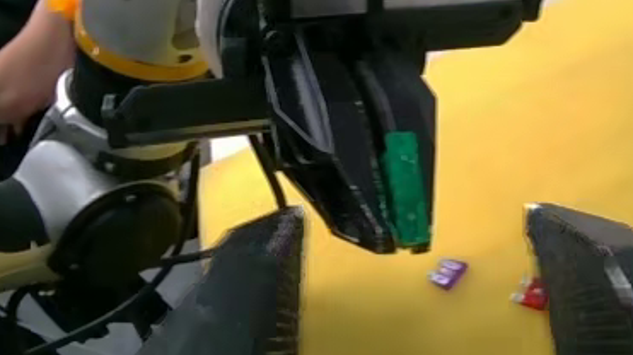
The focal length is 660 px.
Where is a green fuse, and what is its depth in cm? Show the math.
Location: (410, 217)
Endpoints: (396, 132), (414, 245)
Apparent size = sqrt((414 - 396)^2 + (245 - 132)^2) = 114 px
Physical size: about 2.2 cm
Distance = focal length * physical size / apparent size = 660 * 2.2 / 114 = 12.7 cm
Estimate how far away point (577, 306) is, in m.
0.084
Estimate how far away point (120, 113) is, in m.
0.152
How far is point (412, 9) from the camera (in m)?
0.155
